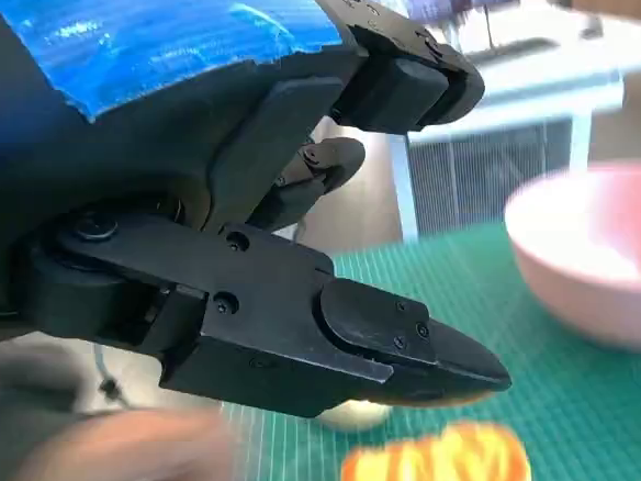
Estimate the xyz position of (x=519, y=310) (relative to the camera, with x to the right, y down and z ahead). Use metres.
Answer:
(0.187, 0.065, 0.396)

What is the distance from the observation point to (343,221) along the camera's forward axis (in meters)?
2.15

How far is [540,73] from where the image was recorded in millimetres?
994

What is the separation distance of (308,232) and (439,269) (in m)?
1.66

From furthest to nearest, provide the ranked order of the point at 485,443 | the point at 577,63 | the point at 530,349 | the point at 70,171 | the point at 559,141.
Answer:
the point at 559,141
the point at 577,63
the point at 530,349
the point at 485,443
the point at 70,171

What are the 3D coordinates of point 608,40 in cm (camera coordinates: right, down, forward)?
(70.8, -49.2, 104.1)

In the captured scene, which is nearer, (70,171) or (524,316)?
(70,171)

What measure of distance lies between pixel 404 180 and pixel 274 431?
48.15 inches

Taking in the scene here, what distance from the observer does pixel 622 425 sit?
0.916 ft

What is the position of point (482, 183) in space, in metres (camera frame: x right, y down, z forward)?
(0.557, -0.194, 1.470)

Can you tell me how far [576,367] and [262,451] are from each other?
25.2cm

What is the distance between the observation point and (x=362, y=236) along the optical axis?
1.98m

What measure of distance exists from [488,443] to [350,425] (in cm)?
11.0

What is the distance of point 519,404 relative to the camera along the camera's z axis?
1.019 ft

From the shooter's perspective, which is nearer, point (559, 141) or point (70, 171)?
point (70, 171)

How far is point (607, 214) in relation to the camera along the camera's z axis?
1.329 feet

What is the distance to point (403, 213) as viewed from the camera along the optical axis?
1.54 m

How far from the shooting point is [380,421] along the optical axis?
32.2 centimetres

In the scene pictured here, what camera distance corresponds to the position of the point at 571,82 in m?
1.01

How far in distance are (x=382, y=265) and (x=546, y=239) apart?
18.3cm

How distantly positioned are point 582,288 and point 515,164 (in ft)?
4.10

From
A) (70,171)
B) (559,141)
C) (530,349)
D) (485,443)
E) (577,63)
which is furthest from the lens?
(559,141)
